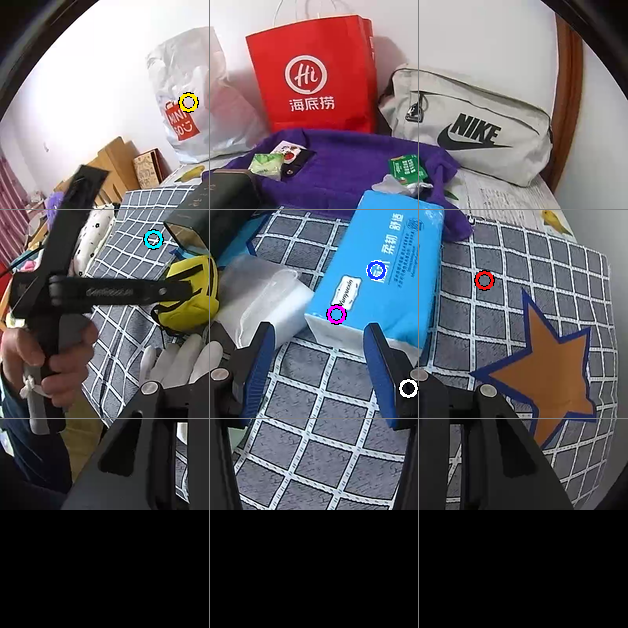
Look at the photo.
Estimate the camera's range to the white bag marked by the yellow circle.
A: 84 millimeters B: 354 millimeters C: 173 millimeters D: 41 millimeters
B

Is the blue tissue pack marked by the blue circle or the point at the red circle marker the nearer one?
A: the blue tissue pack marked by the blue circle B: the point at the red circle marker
A

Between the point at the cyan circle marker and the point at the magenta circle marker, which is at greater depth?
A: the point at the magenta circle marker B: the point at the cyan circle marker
B

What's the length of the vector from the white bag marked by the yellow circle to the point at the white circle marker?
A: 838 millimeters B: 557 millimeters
B

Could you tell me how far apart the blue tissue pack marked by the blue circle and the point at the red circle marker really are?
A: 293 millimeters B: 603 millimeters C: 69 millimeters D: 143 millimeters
D

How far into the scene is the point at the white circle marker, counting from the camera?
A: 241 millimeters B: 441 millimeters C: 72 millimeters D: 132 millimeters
C

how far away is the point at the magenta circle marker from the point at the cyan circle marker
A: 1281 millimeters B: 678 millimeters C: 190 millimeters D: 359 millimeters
D

